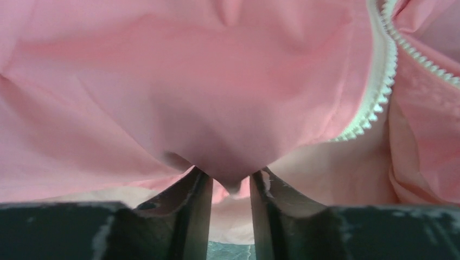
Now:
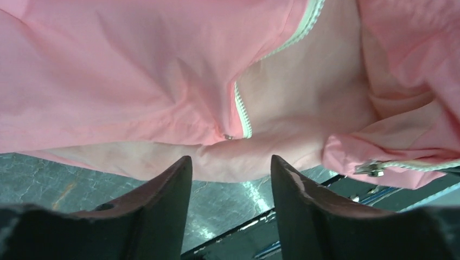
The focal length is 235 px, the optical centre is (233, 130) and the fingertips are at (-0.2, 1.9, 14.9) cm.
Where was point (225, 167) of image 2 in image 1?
[222, 232]
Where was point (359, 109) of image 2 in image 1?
[378, 188]
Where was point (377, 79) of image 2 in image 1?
[401, 168]
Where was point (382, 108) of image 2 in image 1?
[403, 198]
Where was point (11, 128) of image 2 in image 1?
out of view
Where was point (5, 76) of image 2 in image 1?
out of view
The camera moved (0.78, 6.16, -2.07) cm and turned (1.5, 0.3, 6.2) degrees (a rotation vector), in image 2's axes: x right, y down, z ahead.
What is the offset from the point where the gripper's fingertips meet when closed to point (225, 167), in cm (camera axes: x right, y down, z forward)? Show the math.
Same point in image 1: (222, 232)
Lens distortion: small
Corrected for the turn = (222, 232) rotated by (-1.5, -0.3, -6.2) degrees = (232, 240)
Shift in y = 240 - 167 = 73 px
Pixels from centre = 240 - 130 = 110 px
Depth = (focal length * move down - pixels from centre * move ahead) / shift = (235 * 6.16 - 110 * (-2.07)) / 73 = (1447.6 - (-227.7)) / 73 = 1675.3 / 73 = 22.9 cm
Right of the camera = (x - centre x) * depth / focal length = (225 - 233) * 22.9 / 235 = -0.8 cm
Down from the camera = (y - centre y) * depth / focal length = (167 - 130) * 22.9 / 235 = 3.6 cm
From the fingertips = (right, down, depth) - fingertips = (-0.8, 3.6, 22.9) - (-0.2, 1.9, 14.9) = (-0.6, 1.7, 8.0) cm
Between the fingers? no
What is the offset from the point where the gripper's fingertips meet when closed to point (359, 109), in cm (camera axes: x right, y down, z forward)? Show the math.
Same point in image 1: (378, 188)
Lens distortion: small
Corrected for the turn = (378, 188) rotated by (-1.5, -0.3, -6.2) degrees = (383, 178)
Shift in y = 178 - 109 = 69 px
Pixels from centre = 178 - 130 = 48 px
Depth = (focal length * move down - pixels from centre * move ahead) / shift = (235 * 6.16 - 48 * (-2.07)) / 69 = (1447.6 - (-99.36)) / 69 = 1546.96 / 69 = 22.4 cm
Right of the camera ~ 12.1 cm
Down from the camera ~ -2.1 cm
From the fingertips = (right, down, depth) - fingertips = (12.1, -2.1, 22.4) - (-0.2, 1.9, 14.9) = (12.3, -4.0, 7.5) cm
Between the fingers? no
